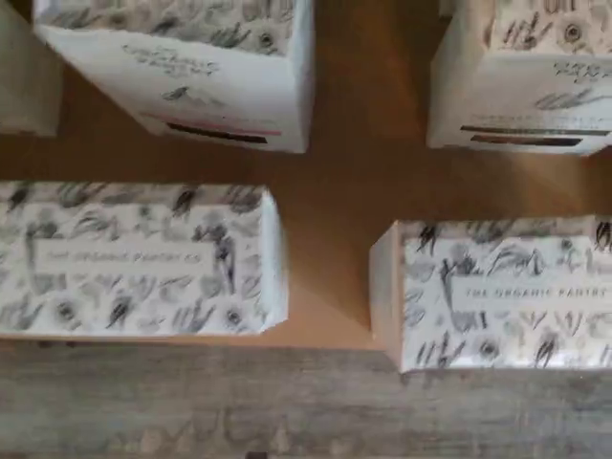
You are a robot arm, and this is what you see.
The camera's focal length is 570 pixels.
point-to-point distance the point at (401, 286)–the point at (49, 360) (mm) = 372
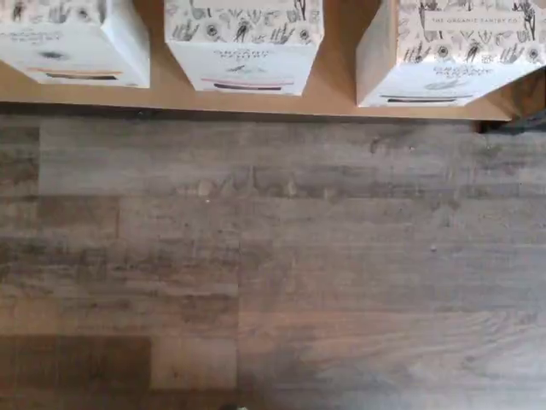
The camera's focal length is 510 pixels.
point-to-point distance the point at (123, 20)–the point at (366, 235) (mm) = 375
